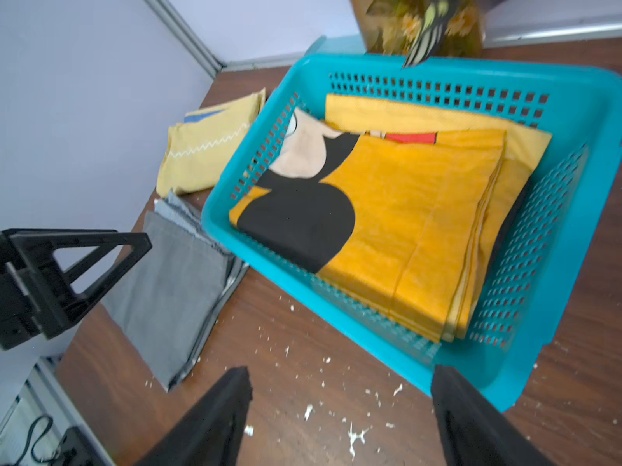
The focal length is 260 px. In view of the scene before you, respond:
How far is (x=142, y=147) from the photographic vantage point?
0.594 metres

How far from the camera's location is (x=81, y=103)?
50.6 centimetres

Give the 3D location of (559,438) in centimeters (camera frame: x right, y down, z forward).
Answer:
(20.4, 15.7, 20.5)

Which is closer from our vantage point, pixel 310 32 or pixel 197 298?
pixel 197 298

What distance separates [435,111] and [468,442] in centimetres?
29.8

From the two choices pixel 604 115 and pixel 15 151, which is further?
pixel 15 151

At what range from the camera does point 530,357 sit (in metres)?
0.154

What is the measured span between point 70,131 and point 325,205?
0.515 m

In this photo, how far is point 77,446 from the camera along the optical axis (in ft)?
1.378

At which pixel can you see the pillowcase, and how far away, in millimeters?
[409,210], 274 millimeters

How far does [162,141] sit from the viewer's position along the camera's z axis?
62.8 centimetres

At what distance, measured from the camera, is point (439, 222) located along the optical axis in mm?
251

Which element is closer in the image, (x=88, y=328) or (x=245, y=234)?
(x=245, y=234)

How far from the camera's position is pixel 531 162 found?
0.246 meters

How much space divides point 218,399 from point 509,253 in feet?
0.864

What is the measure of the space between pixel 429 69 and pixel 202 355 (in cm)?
44.7

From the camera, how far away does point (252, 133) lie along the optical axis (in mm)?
363

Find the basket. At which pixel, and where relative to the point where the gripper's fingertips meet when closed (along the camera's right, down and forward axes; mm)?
(510, 72), offset (170, -182, 126)

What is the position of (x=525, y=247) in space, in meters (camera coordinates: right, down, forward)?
(0.178, 0.011, 0.209)
